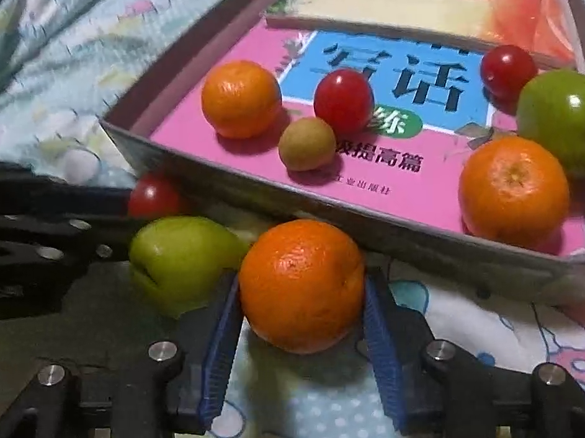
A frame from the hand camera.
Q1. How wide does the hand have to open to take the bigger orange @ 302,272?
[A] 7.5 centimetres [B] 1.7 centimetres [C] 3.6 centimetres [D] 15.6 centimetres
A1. [C] 3.6 centimetres

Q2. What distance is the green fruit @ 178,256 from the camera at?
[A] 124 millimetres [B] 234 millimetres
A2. [A] 124 millimetres

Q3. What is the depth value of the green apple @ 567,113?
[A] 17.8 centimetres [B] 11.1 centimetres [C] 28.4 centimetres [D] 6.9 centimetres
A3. [B] 11.1 centimetres

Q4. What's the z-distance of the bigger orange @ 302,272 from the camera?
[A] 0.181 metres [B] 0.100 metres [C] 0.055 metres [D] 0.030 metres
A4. [B] 0.100 metres

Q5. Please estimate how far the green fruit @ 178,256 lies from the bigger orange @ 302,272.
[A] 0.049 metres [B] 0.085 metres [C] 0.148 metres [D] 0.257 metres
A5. [A] 0.049 metres

